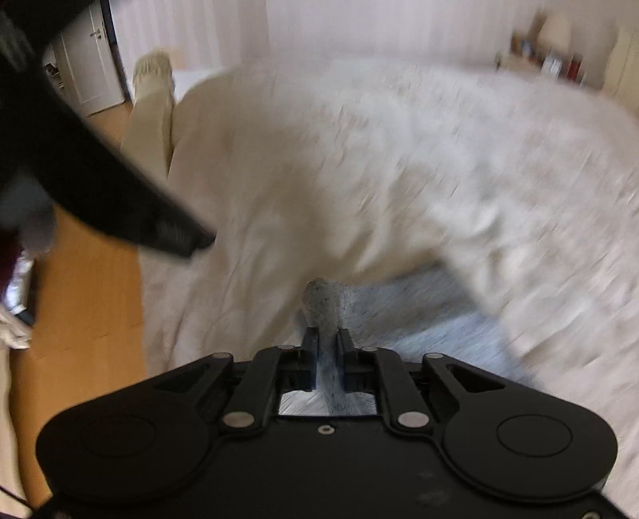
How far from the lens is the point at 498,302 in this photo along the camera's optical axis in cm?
21.5

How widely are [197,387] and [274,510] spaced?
3.9 cm

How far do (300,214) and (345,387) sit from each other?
0.594 ft

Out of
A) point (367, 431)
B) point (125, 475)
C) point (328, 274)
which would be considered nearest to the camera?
point (125, 475)

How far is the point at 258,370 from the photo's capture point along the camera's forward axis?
0.256 ft

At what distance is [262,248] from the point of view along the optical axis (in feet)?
0.773

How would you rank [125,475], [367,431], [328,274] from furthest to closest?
[328,274], [367,431], [125,475]

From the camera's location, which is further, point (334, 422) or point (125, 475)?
point (334, 422)

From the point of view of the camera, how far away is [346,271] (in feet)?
0.743

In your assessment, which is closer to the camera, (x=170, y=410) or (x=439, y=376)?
(x=170, y=410)

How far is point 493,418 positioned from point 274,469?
0.046 m

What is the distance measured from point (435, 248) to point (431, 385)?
18.5 centimetres

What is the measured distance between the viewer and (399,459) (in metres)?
0.046

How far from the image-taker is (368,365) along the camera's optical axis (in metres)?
0.097

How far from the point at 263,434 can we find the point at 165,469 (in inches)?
0.85

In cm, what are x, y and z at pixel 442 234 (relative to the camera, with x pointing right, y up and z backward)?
(10.7, 2.8, -25.2)

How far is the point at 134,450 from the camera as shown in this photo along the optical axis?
0.132 ft

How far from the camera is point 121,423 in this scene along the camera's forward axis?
0.046 metres

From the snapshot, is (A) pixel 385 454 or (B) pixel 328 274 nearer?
(A) pixel 385 454

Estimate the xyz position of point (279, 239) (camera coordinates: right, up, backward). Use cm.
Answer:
(-3.7, 2.1, -24.0)

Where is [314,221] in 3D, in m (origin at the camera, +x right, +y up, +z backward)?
(-0.009, 0.037, -0.249)

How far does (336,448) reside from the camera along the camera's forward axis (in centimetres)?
4.9

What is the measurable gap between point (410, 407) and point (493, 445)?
0.022 metres
